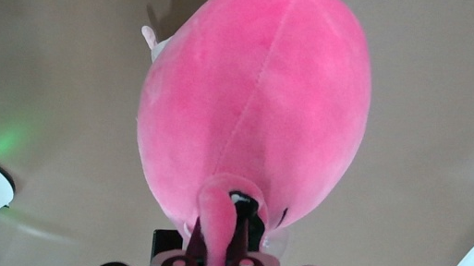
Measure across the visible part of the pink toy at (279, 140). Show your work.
Physical size ≈ 12.5 cm
Endpoints: (149, 185), (368, 110)
Apparent size = sqrt((368 - 149)^2 + (185 - 110)^2) = 231 px
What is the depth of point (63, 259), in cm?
96.7
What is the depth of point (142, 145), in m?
0.184
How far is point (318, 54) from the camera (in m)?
0.181
